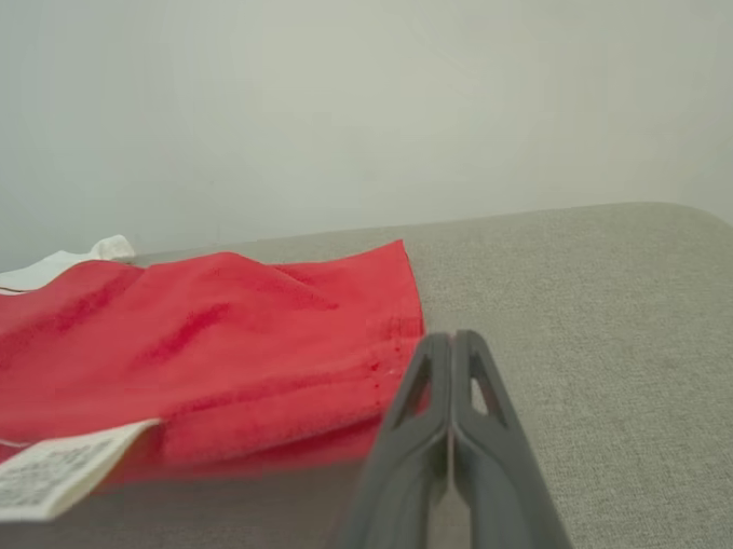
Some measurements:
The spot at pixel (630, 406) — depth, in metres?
0.230 metres.

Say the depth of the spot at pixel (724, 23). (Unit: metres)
0.495 metres.

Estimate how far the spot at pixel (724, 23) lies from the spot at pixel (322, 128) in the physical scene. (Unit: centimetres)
42.9 centimetres.

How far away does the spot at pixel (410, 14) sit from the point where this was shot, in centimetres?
54.6 centimetres.

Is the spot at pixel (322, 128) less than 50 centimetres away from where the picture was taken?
No.

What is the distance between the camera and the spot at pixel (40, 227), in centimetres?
72.7 centimetres.

